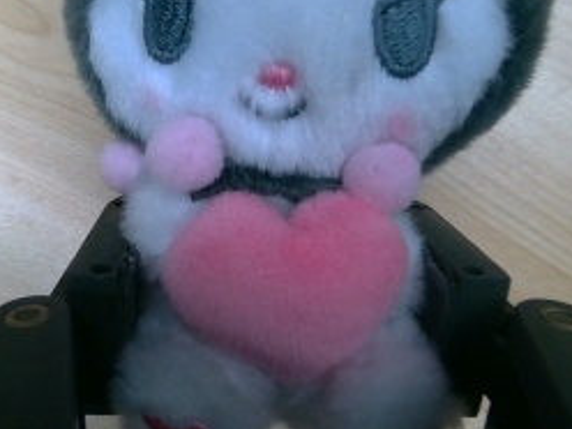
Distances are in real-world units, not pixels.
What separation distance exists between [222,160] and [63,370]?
35 mm

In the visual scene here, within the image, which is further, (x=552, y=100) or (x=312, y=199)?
(x=552, y=100)

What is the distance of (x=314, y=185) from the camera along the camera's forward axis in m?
0.074

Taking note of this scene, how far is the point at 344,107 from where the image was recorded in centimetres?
7.0

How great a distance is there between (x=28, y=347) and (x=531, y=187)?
0.444 feet

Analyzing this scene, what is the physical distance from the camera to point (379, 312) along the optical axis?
71mm

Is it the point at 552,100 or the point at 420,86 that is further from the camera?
the point at 552,100

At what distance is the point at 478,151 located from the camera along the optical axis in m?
0.145

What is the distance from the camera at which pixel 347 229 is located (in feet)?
0.228

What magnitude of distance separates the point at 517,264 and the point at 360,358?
0.315ft

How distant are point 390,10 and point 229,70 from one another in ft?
0.072

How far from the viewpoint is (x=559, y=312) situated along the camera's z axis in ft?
0.249

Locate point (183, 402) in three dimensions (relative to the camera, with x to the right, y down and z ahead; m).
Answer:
(-0.014, 0.026, 0.068)

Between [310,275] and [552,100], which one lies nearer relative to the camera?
[310,275]

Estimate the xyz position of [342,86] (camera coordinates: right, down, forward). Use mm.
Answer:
(7, -17, 69)

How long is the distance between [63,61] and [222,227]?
89mm

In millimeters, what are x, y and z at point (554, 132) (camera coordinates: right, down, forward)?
(73, -23, 147)

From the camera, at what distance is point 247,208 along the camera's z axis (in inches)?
2.72

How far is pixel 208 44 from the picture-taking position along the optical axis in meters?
0.067

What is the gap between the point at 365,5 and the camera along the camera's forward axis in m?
0.065
